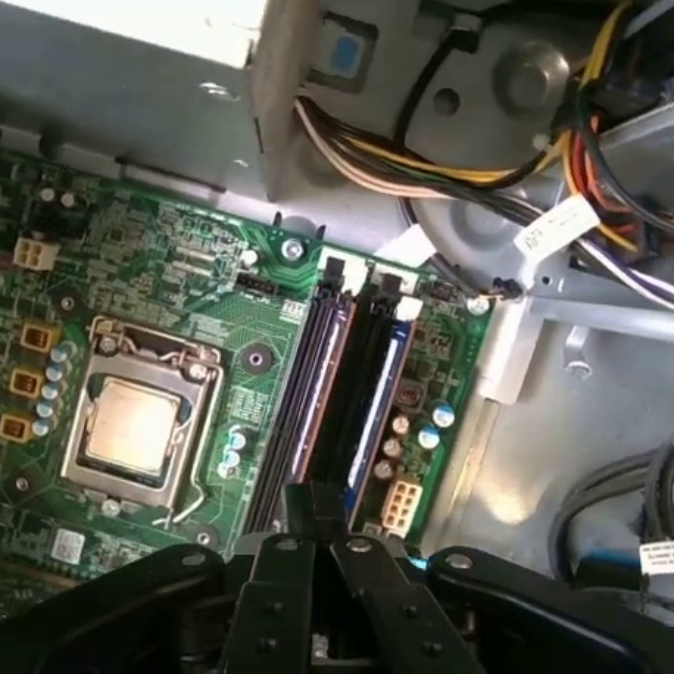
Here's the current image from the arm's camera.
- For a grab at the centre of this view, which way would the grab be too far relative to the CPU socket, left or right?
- Right
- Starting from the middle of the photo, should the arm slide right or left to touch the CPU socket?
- Left
